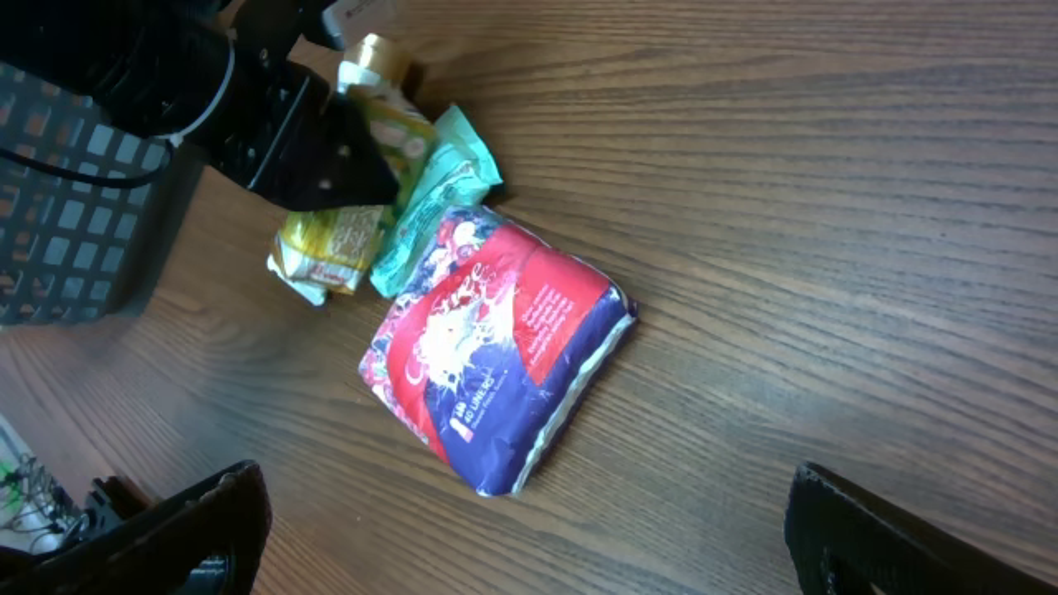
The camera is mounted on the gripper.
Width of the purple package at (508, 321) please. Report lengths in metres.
Approx. 0.122 metres.

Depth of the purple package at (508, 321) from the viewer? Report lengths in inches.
Approx. 11.2 inches.

